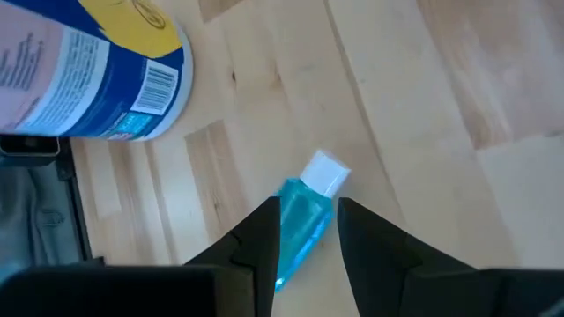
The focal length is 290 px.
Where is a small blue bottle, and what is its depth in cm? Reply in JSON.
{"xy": [306, 193], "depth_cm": 15.0}
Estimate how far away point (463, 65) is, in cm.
14.3
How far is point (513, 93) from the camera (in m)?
0.134
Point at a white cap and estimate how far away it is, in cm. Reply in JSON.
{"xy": [326, 172], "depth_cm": 14.8}
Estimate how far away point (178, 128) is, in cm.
22.4
